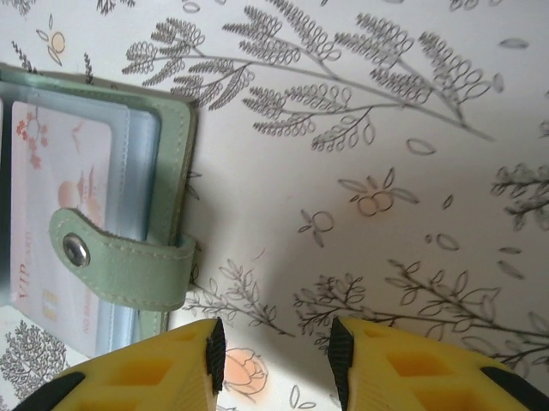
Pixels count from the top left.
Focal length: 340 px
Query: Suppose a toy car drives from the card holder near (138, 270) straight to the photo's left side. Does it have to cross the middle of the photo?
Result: no
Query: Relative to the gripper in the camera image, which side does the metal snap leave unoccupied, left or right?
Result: right
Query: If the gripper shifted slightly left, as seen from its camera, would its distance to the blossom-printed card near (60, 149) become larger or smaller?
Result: smaller
